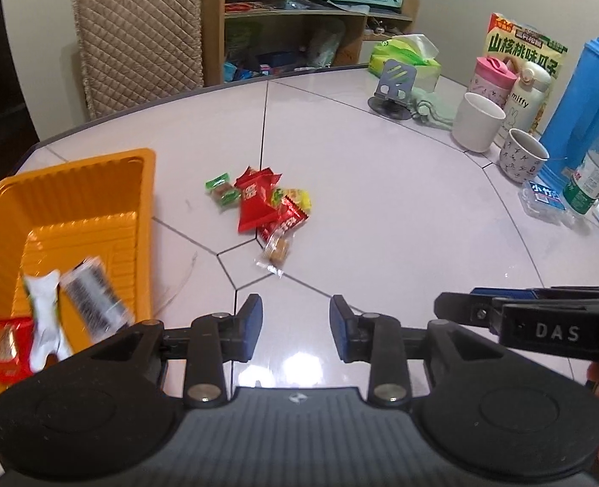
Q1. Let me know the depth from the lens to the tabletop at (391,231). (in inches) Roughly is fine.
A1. 14 inches

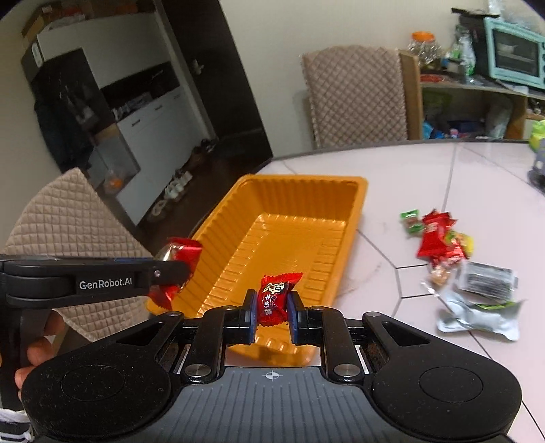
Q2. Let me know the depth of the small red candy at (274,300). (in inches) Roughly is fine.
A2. 5 inches

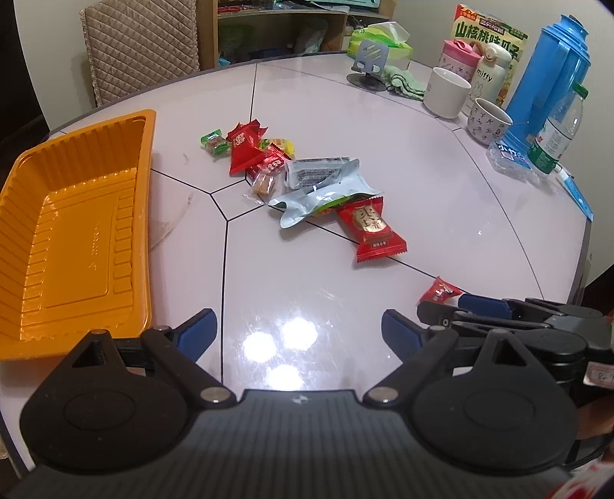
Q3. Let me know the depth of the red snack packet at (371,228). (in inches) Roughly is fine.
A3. 10 inches

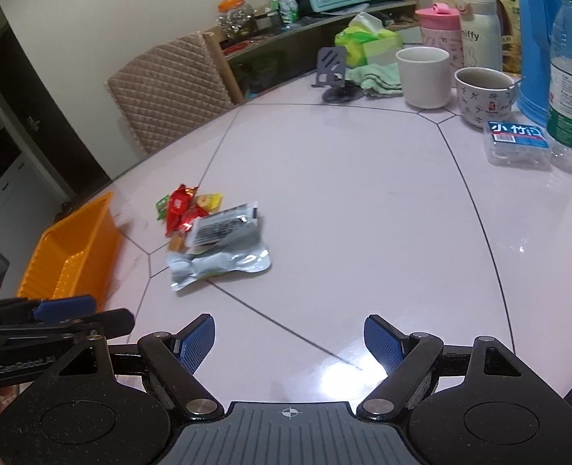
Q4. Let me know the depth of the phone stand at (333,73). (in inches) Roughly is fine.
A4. 18 inches

